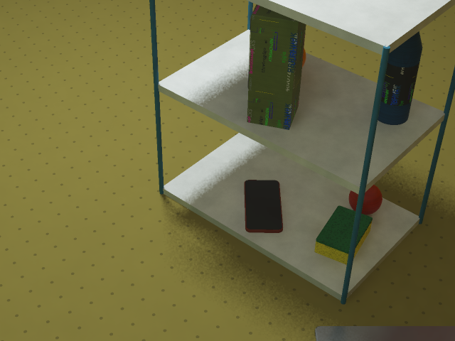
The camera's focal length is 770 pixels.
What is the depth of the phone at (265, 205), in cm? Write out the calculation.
Real size ≈ 7.1 cm
Opposite edges: (244, 206), (280, 205)
Apparent size = √((280 - 244)² + (206 - 205)²) = 36 px
Distance from the camera = focal length × real size / apparent size = 770 × 7.1 / 36 = 151.9 cm
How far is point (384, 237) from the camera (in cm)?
146.1
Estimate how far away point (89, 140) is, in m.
1.70
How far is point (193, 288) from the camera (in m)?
1.38
